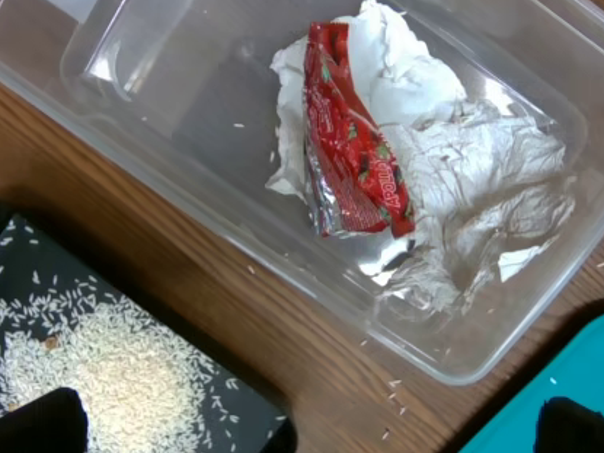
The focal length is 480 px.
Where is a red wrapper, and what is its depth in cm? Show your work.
Location: (358, 194)
Endpoints: (331, 24), (365, 232)
Size in pixels = √((365 - 331)² + (232 - 24)²) = 211 px
Physical size ≈ 12.1 cm
Depth = focal length · physical size / size in pixels = 480 · 12.1 / 211 = 27.5 cm
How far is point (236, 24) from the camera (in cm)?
31.8
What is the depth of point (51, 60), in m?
0.299
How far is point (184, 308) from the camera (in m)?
0.345
